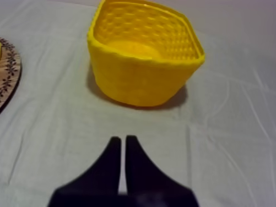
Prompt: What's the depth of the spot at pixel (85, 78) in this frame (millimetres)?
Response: 374 mm

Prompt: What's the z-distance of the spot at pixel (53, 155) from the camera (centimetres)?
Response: 26.5 cm

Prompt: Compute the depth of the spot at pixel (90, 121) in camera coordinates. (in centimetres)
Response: 31.7 cm

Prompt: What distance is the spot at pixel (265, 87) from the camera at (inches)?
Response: 19.8 in

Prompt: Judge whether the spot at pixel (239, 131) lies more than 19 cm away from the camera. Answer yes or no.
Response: yes

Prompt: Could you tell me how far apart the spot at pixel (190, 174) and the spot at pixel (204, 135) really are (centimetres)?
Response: 8.2 cm

